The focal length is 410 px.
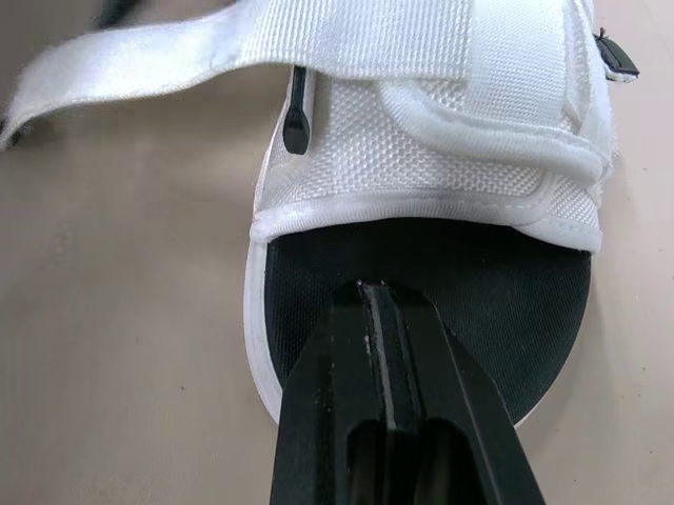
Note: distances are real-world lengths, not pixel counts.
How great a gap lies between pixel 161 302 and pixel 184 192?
1.27 inches

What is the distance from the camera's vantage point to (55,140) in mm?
110

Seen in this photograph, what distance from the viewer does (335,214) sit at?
9.3 cm

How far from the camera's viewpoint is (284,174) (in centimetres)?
10.0

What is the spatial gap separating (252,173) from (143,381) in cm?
6.3

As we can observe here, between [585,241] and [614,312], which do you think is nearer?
[585,241]

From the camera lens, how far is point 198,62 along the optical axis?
100mm

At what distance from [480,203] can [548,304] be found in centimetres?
4.2

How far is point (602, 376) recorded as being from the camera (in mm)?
122

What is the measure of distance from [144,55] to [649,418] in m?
0.181

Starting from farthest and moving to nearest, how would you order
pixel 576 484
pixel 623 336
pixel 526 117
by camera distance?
pixel 623 336, pixel 576 484, pixel 526 117

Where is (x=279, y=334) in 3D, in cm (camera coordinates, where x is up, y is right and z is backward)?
(-1.9, -1.4, -9.8)

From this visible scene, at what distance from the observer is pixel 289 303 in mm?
100

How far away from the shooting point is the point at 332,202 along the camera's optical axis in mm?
93

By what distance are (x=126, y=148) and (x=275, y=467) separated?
3.91 inches

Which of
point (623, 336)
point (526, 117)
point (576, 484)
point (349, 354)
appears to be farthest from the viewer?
point (623, 336)

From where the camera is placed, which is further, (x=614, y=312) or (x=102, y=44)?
(x=614, y=312)

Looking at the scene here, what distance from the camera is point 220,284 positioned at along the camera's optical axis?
0.104 meters

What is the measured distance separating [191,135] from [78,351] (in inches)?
2.63

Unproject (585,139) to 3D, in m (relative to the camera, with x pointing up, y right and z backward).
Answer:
(0.026, 0.057, -0.092)

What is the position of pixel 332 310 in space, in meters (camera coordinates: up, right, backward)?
(-0.010, -0.001, -0.071)

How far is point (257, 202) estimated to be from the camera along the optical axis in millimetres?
108
